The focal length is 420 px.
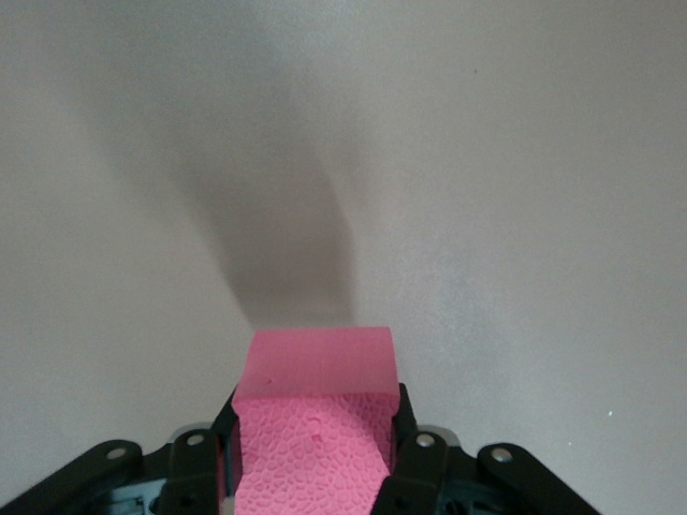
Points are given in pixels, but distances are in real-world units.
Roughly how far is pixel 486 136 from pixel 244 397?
0.578 feet

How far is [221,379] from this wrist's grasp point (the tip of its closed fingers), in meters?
0.123

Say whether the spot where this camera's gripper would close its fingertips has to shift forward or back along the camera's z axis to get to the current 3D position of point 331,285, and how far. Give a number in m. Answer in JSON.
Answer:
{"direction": "forward", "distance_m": 0.081}

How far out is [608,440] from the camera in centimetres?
27.6

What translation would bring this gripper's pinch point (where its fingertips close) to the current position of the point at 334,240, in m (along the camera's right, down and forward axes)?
(0.003, -0.074, 0.073)

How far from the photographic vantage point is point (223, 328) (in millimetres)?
255

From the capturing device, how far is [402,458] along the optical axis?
10.8 centimetres

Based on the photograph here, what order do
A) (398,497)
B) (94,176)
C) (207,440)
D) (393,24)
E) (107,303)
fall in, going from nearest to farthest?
1. (398,497)
2. (207,440)
3. (393,24)
4. (94,176)
5. (107,303)

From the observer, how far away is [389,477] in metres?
0.093

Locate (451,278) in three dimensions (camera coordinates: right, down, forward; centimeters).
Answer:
(6.1, 0.9, 24.3)

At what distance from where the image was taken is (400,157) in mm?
223

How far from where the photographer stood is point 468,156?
22.2cm

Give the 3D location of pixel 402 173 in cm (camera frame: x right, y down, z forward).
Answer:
(3.0, -4.8, 22.5)

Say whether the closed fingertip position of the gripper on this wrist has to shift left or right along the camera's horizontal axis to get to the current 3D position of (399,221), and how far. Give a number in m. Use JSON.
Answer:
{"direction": "right", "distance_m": 0.040}

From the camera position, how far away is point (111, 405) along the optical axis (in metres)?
0.272

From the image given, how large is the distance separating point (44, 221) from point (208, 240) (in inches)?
3.72

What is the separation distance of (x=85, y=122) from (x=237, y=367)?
0.536 feet

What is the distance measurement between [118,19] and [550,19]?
0.214 m

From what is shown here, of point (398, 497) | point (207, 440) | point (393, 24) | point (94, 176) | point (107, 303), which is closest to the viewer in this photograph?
point (398, 497)

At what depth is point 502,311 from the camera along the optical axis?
24.9 cm

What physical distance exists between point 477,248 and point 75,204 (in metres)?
0.229

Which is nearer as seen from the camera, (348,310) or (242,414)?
(242,414)

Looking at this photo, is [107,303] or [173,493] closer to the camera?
[173,493]

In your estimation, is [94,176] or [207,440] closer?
[207,440]

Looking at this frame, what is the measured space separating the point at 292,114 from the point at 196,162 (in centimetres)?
5.8

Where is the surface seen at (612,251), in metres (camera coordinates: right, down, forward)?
(0.153, -0.006, 0.238)

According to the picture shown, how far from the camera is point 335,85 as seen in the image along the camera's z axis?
21.3cm
